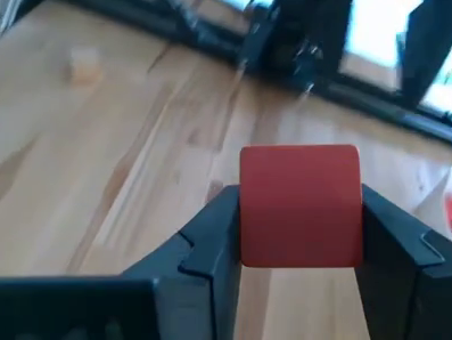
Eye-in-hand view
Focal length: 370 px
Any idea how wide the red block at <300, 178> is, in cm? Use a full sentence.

The red block at <300, 178> measures 3 cm across.

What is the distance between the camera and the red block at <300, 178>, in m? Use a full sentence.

From the viewpoint of this photo, the red block at <300, 178> is 0.09 m away.

